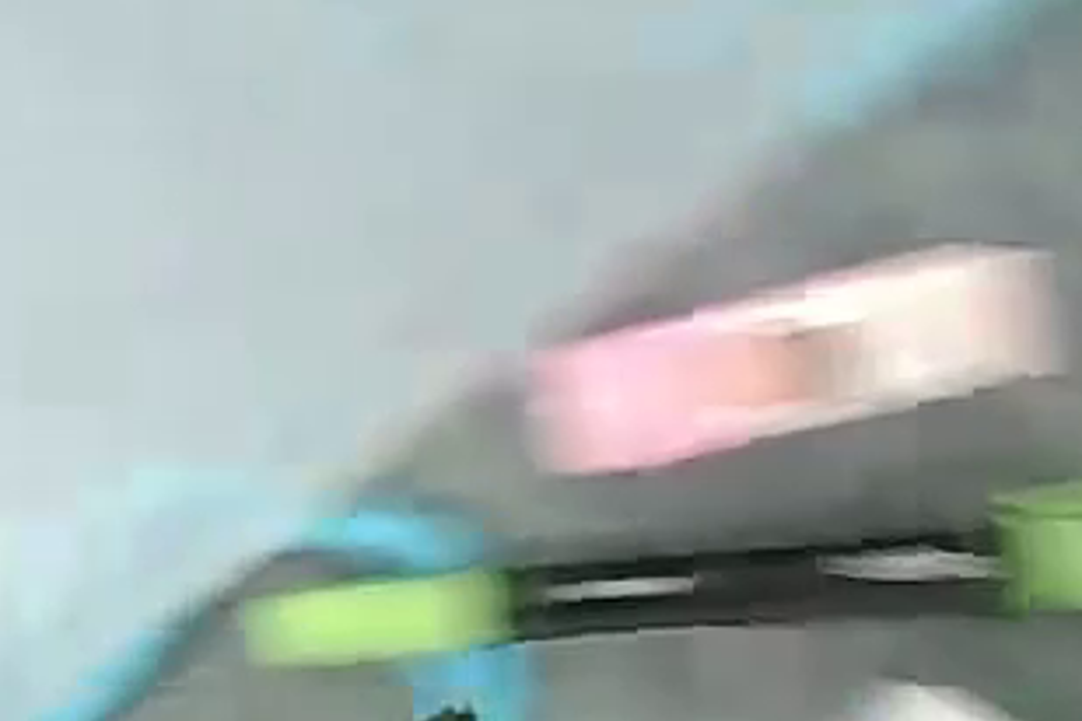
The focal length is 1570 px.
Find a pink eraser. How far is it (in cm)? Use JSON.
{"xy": [943, 323], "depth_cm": 19.7}
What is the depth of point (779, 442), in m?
0.21
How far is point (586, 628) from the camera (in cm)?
20.5
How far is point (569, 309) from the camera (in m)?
0.20
